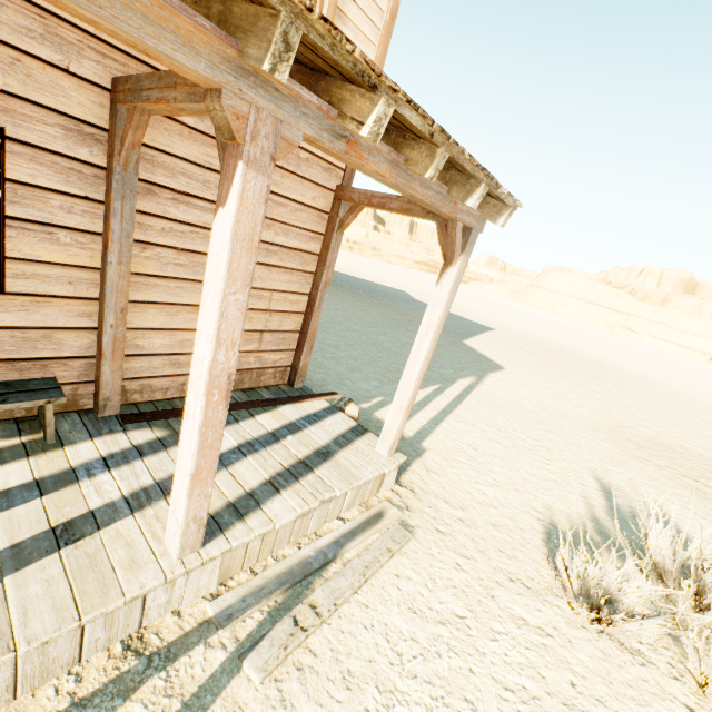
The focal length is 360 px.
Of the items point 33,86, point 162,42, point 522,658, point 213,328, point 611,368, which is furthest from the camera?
point 611,368

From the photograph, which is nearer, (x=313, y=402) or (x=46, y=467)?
(x=46, y=467)

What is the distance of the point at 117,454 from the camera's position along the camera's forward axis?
2992 mm

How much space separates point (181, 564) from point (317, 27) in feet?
9.52

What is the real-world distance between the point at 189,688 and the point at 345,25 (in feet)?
18.7

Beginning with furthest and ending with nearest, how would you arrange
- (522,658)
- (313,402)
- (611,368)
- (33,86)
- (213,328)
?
(611,368) > (313,402) > (522,658) > (33,86) > (213,328)

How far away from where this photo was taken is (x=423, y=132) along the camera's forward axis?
79.2 inches

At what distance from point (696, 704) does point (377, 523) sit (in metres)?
2.84

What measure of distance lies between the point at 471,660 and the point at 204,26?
401 cm

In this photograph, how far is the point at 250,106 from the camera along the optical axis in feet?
5.11

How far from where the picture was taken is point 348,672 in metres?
2.36

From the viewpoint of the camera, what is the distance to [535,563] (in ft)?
12.6

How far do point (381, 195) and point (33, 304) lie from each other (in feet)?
11.2

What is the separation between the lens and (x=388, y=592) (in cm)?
300

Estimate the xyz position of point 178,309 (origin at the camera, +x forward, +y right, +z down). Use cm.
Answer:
(368, -183, -48)

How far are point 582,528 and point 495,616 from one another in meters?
2.42

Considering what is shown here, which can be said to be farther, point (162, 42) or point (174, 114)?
point (174, 114)

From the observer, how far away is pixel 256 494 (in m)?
3.02

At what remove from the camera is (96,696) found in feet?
6.25

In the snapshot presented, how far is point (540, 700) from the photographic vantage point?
2535mm

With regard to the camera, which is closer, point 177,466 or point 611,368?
point 177,466

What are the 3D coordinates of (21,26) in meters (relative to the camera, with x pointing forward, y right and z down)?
(2.24, -2.10, -2.08)

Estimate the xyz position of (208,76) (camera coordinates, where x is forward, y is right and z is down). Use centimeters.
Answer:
(140, -58, -110)
